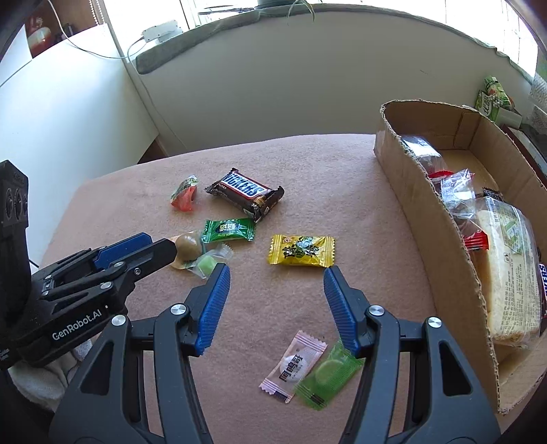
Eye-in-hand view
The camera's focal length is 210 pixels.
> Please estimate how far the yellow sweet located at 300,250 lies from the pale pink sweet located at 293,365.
8.2 cm
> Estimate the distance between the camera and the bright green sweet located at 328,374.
9.9 cm
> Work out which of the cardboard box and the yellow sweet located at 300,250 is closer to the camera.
the cardboard box
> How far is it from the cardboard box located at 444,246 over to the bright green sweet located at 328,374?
10.3 cm
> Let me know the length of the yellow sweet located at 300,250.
4.8 cm
